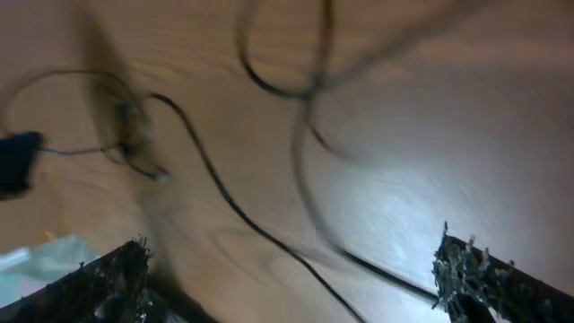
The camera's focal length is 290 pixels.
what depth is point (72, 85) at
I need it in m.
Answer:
Depth: 0.574m.
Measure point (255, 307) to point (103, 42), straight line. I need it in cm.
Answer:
Close to 46.2cm.
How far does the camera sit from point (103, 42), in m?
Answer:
About 0.457m from the camera.
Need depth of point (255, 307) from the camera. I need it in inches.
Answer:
Its depth is about 15.3in.
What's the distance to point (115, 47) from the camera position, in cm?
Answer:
Looks like 43.7cm.
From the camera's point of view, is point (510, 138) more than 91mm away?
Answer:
yes
